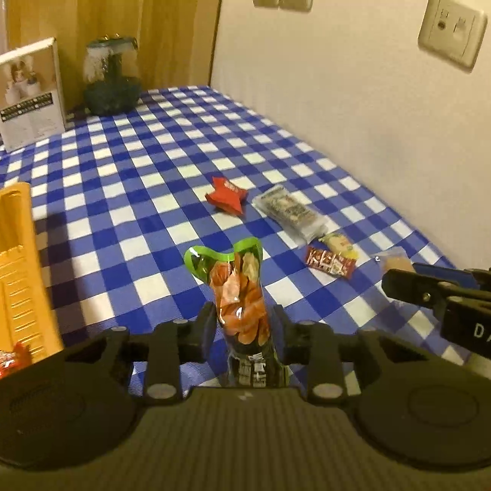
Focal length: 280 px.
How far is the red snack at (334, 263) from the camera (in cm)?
29.1
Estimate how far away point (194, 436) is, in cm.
4.6
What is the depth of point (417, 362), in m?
0.064
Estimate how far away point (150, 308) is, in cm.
23.2
